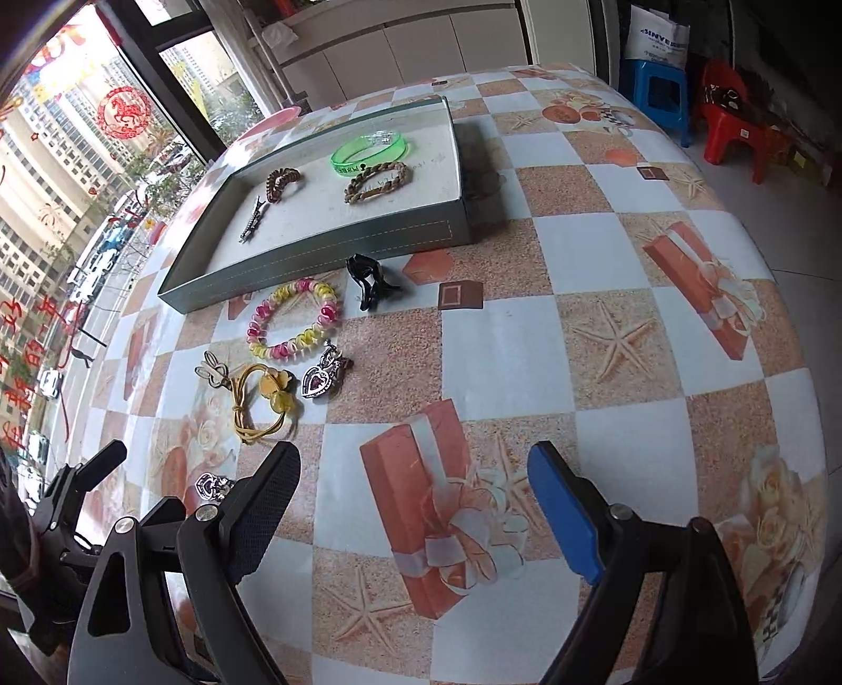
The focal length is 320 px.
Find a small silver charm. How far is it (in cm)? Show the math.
Position in the image: (320, 379)
Opposite edges: (310, 398), (339, 352)
Apparent size = √((339 − 310)² + (398 − 352)²) = 54 px
Physical size ≈ 3.1 cm
Distance from the camera = focal length × physical size ÷ apparent size = 320 × 3.1 ÷ 54 = 18.4 cm
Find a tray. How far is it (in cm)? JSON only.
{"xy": [434, 219], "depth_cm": 17.7}
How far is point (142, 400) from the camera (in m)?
0.237
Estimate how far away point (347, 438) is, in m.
0.162
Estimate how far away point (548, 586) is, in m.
0.104
